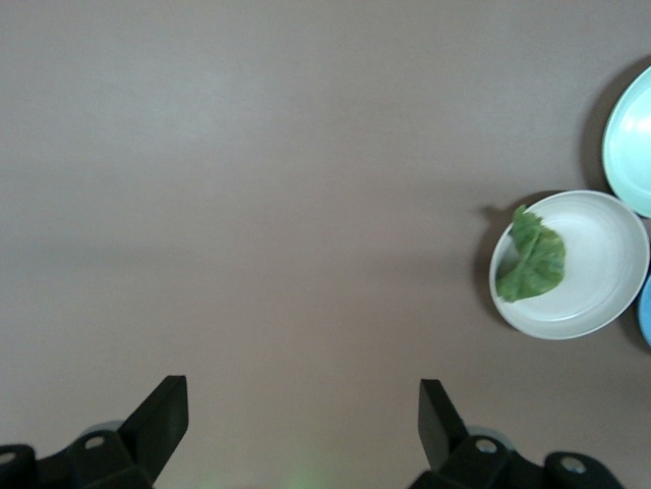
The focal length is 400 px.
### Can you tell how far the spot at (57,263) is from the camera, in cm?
53.3 centimeters

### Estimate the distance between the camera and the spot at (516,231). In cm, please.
49.2 centimeters

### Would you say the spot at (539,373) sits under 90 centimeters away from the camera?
yes

